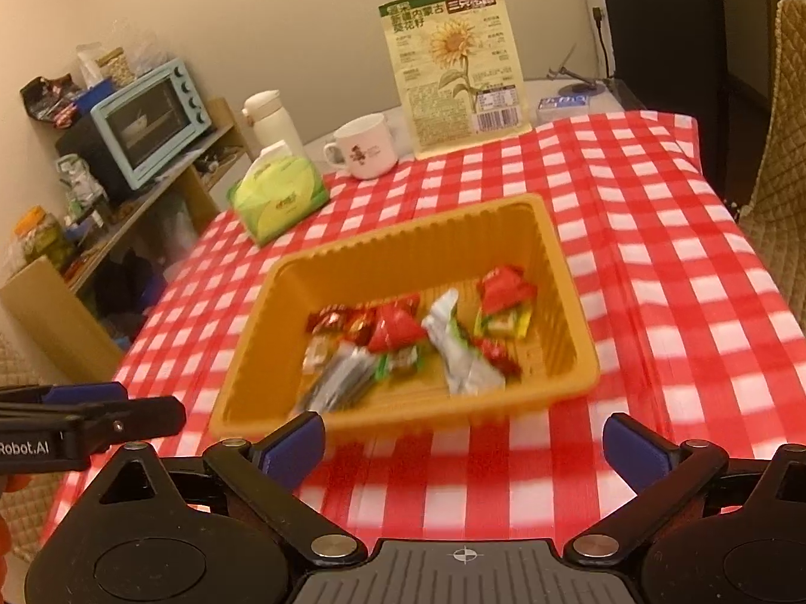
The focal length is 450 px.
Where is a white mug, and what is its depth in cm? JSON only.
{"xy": [364, 147], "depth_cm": 63.1}
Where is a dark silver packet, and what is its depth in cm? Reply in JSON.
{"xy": [340, 380], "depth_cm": 34.9}
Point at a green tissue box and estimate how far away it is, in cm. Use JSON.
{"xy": [280, 196], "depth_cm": 59.3}
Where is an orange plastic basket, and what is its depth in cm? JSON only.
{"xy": [405, 249], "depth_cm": 41.6}
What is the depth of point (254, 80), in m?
1.235
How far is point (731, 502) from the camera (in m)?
0.079
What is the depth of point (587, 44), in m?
1.123
